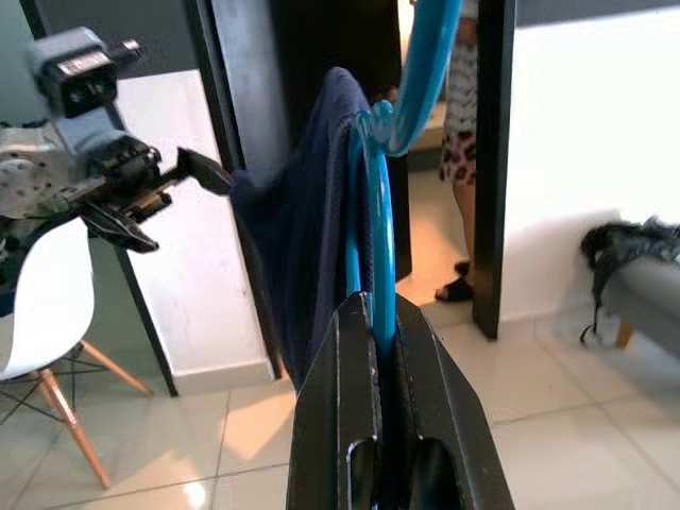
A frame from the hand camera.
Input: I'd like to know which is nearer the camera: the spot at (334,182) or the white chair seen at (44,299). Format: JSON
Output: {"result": "spot at (334,182)"}
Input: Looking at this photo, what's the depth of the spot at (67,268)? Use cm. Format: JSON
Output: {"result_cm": 100.4}
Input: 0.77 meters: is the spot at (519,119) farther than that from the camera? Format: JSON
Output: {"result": true}
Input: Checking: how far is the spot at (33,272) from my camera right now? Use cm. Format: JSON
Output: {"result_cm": 92.7}
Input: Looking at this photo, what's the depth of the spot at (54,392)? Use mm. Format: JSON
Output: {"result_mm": 1025}
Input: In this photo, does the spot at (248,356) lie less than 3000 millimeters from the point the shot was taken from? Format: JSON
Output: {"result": true}
